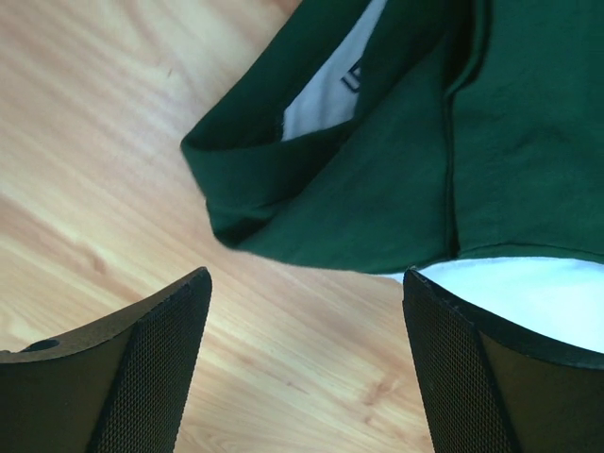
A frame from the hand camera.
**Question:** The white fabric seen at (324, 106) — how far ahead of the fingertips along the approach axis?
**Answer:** Looks like 2.9 inches.

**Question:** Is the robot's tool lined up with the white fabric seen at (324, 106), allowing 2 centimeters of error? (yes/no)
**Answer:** No.

